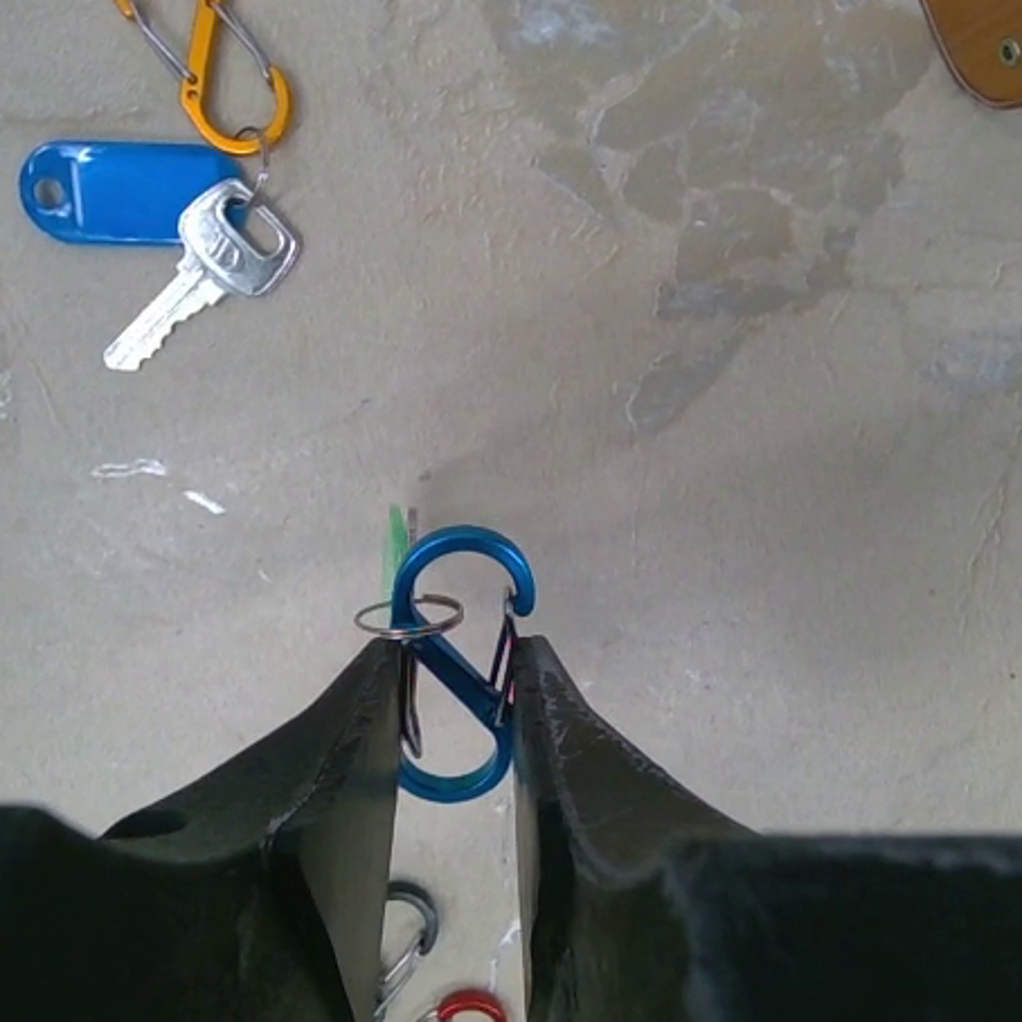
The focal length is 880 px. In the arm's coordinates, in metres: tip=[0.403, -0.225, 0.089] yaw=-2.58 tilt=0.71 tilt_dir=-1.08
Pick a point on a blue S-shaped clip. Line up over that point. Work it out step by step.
Blue S-shaped clip: at (464, 581)
Spot straight below the gripper: (460, 656)
Error right in the image ≈ 0.003 m
Error up in the image ≈ -0.002 m
Image right, in the arm's axes = (cos(yaw), sin(yaw)) = (cos(-2.58), sin(-2.58)) = (-0.846, -0.533)
Image up, in the arm's axes = (-sin(yaw), cos(yaw)) = (0.533, -0.846)
Move = error right * image right + error up * image up = 0.003 * (-0.846, -0.533) + (-0.002) * (0.533, -0.846) = (-0.004, 0.000) m
New position = tip + move = (0.403, -0.225) + (-0.004, 0.000) = (0.399, -0.225) m
Distance to move = sqrt((-0.004)^2 + 0.000^2) = 0.004 m
Lined up to begin with (within 0.02 m)? 0.004 < 0.02, so yes
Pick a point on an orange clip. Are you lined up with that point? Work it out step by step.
Orange clip: at (199, 52)
Spot straight below the gripper: (460, 656)
Error right in the image ≈ -0.055 m
Error up in the image ≈ 0.119 m
Image right, in the arm's axes = (cos(yaw), sin(yaw)) = (cos(-2.58), sin(-2.58)) = (-0.846, -0.533)
Image up, in the arm's axes = (-sin(yaw), cos(yaw)) = (0.533, -0.846)
Move = error right * image right + error up * image up = -0.055 * (-0.846, -0.533) + 0.119 * (0.533, -0.846) = (0.110, -0.071) m
New position = tip + move = (0.403, -0.225) + (0.110, -0.071) = (0.513, -0.296) m
Distance to move = sqrt(0.110^2 + (-0.071)^2) = 0.131 m
Lined up (within 0.02 m)? 0.131 >= 0.02, so no
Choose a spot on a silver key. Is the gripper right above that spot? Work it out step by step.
Silver key: at (205, 278)
Spot straight below the gripper: (460, 656)
Error right in the image ≈ -0.057 m
Error up in the image ≈ 0.071 m
Image right, in the arm's axes = (cos(yaw), sin(yaw)) = (cos(-2.58), sin(-2.58)) = (-0.846, -0.533)
Image up, in the arm's axes = (-sin(yaw), cos(yaw)) = (0.533, -0.846)
Move = error right * image right + error up * image up = -0.057 * (-0.846, -0.533) + 0.071 * (0.533, -0.846) = (0.086, -0.030) m
New position = tip + move = (0.403, -0.225) + (0.086, -0.030) = (0.489, -0.255) m
Distance to move = sqrt(0.086^2 + (-0.030)^2) = 0.091 m
Lined up (within 0.02 m)? 0.091 >= 0.02, so no
